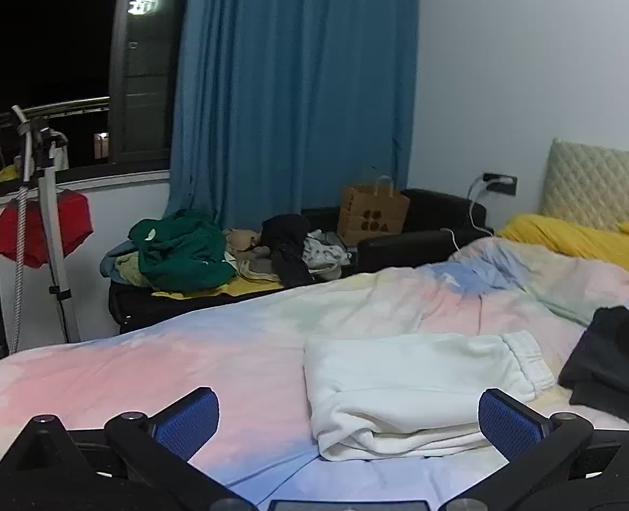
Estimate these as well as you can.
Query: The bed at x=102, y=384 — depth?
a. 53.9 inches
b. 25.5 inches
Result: b
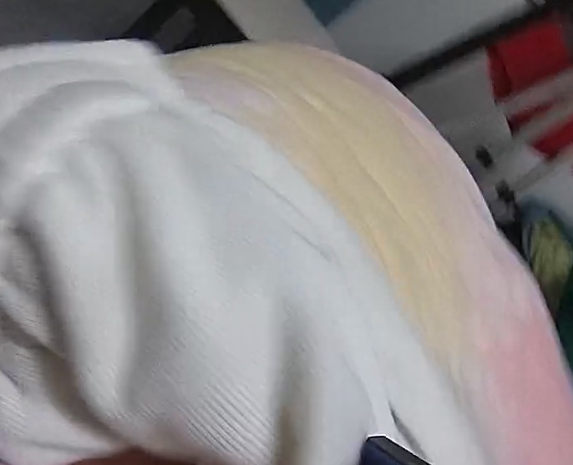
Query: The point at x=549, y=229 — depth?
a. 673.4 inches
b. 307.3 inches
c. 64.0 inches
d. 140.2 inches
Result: c
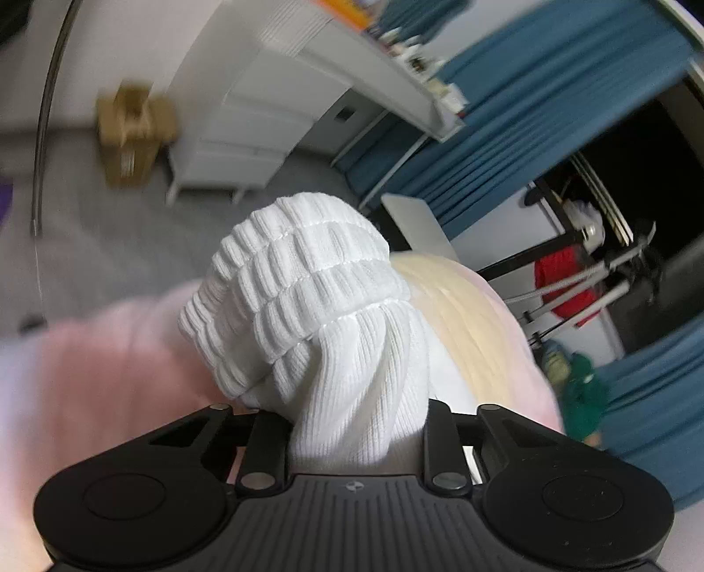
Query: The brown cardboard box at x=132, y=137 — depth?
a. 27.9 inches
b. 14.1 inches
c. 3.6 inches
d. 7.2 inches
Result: a
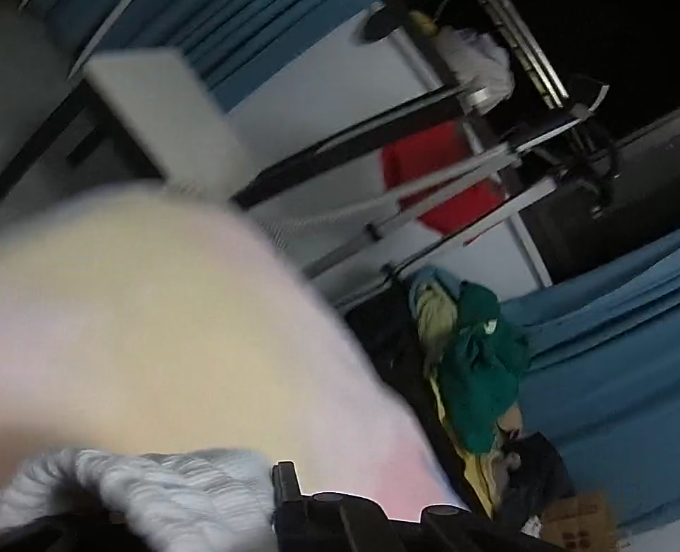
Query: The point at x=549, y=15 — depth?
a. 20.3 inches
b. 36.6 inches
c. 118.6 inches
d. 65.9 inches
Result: d
